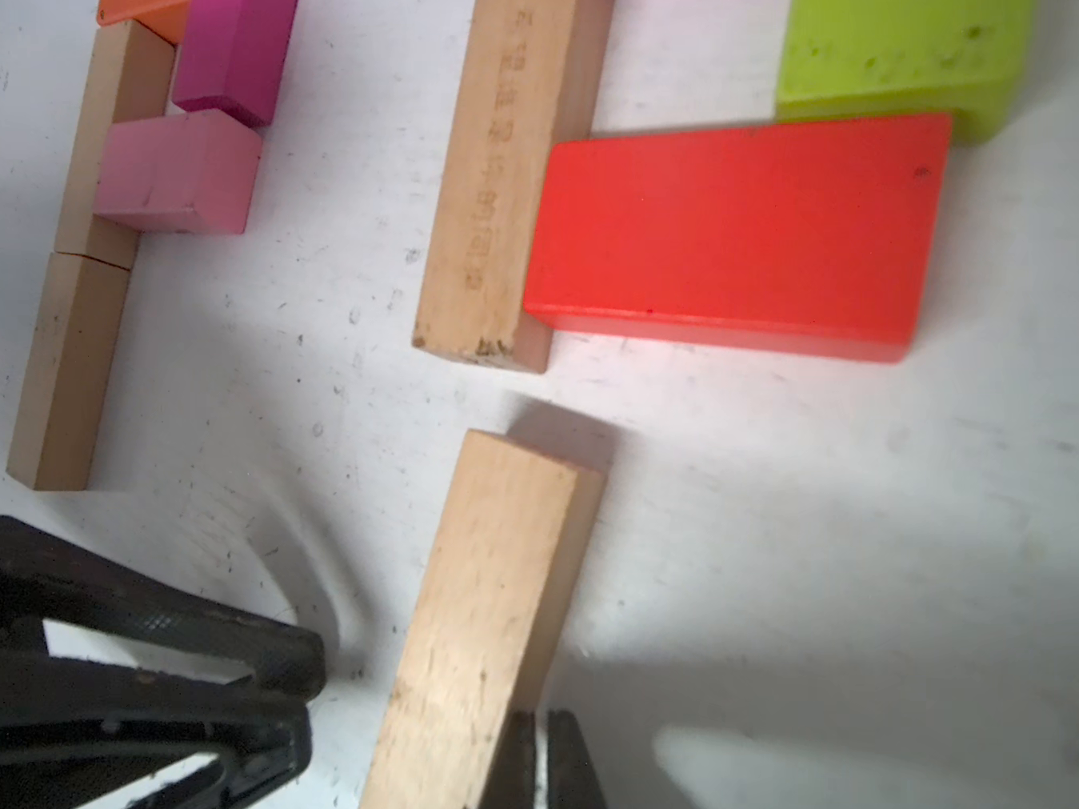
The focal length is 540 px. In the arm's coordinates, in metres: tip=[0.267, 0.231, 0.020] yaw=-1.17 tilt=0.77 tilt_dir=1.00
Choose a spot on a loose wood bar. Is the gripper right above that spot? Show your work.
Loose wood bar: at (489, 622)
Going straight down, the gripper lands at: (562, 725)
Gap right in the image: about -0.008 m
Gap up in the image: about 0.019 m
Image right, in the arm's axes = (cos(yaw), sin(yaw)) = (cos(-1.17), sin(-1.17)) = (0.390, -0.921)
Image up, in the arm's axes = (-sin(yaw), cos(yaw)) = (0.921, 0.390)
Move = gap right * image right + gap up * image up = -0.008 * (0.390, -0.921) + 0.019 * (0.921, 0.390) = (0.014, 0.015) m
New position = tip + move = (0.267, 0.231) + (0.014, 0.015) = (0.281, 0.246) m
Distance to move = sqrt(0.014^2 + 0.015^2) = 0.021 m
Lined up (within 0.02 m)? 0.021 >= 0.02, so no
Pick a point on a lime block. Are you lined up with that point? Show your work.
Lime block: at (907, 33)
Going straight down, the gripper lands at: (562, 725)
Gap right in the image: about 0.060 m
Gap up in the image: about 0.098 m
Image right, in the arm's axes = (cos(yaw), sin(yaw)) = (cos(-1.17), sin(-1.17)) = (0.390, -0.921)
Image up, in the arm's axes = (-sin(yaw), cos(yaw)) = (0.921, 0.390)
Move = gap right * image right + gap up * image up = 0.060 * (0.390, -0.921) + 0.098 * (0.921, 0.390) = (0.114, -0.017) m
New position = tip + move = (0.267, 0.231) + (0.114, -0.017) = (0.381, 0.214) m
Distance to move = sqrt(0.114^2 + (-0.017)^2) = 0.115 m
Lined up (within 0.02 m)? 0.115 >= 0.02, so no
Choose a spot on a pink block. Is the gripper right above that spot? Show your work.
Pink block: at (177, 169)
Going straight down, the gripper lands at: (562, 725)
Gap right in the image: about -0.113 m
Gap up in the image: about 0.128 m
Image right, in the arm's axes = (cos(yaw), sin(yaw)) = (cos(-1.17), sin(-1.17)) = (0.390, -0.921)
Image up, in the arm's axes = (-sin(yaw), cos(yaw)) = (0.921, 0.390)
Move = gap right * image right + gap up * image up = -0.113 * (0.390, -0.921) + 0.128 * (0.921, 0.390) = (0.074, 0.154) m
New position = tip + move = (0.267, 0.231) + (0.074, 0.154) = (0.341, 0.385) m
Distance to move = sqrt(0.074^2 + 0.154^2) = 0.171 m
Lined up (within 0.02 m)? 0.171 >= 0.02, so no
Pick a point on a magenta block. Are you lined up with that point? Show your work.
Magenta block: at (237, 33)
Going straight down, the gripper lands at: (562, 725)
Gap right in the image: about -0.088 m
Gap up in the image: about 0.158 m
Image right, in the arm's axes = (cos(yaw), sin(yaw)) = (cos(-1.17), sin(-1.17)) = (0.390, -0.921)
Image up, in the arm's axes = (-sin(yaw), cos(yaw)) = (0.921, 0.390)
Move = gap right * image right + gap up * image up = -0.088 * (0.390, -0.921) + 0.158 * (0.921, 0.390) = (0.111, 0.143) m
New position = tip + move = (0.267, 0.231) + (0.111, 0.143) = (0.378, 0.374) m
Distance to move = sqrt(0.111^2 + 0.143^2) = 0.181 m
Lined up (within 0.02 m)? 0.181 >= 0.02, so no
